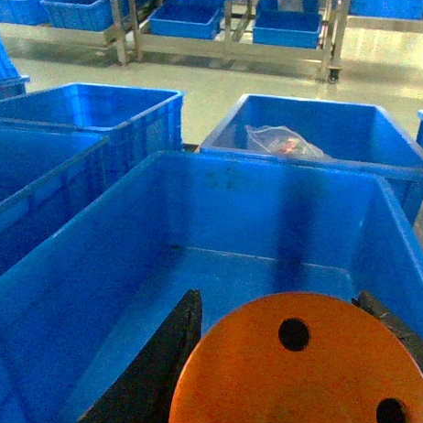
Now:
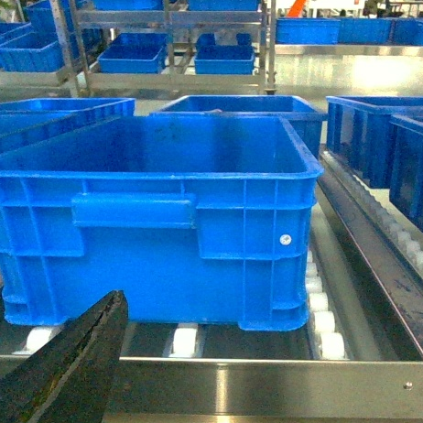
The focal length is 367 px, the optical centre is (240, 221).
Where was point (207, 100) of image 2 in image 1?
[269, 101]
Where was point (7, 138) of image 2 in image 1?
[4, 214]
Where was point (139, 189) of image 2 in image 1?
out of view
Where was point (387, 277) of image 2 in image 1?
out of view
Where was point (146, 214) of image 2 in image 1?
out of view
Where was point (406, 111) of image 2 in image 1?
out of view
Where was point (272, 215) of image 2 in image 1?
out of view
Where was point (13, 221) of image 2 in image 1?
out of view
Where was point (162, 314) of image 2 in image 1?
out of view
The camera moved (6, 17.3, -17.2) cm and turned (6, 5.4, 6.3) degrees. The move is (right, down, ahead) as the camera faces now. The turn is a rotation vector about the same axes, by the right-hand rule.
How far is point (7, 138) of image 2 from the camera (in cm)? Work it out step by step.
Same point in image 1: (4, 214)
Lens distortion: small
With the camera's turn undone = (4, 214) rotated by (-6, -5.4, -6.3) degrees = (-47, 283)
Disparity in y = 283 - 138 = 145 px
Pixels from centre = 283 - 221 = 62 px
Depth = (focal length * move down - pixels from centre * move ahead) / disparity = (367 * 17.3 - 62 * (-17.2)) / 145 = (6349.1 - (-1066.4)) / 145 = 7415.5 / 145 = 51.1 cm
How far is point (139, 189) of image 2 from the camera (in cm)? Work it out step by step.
Same point in image 1: out of view, so can't triangulate
Depth by eye: about 31.2 cm
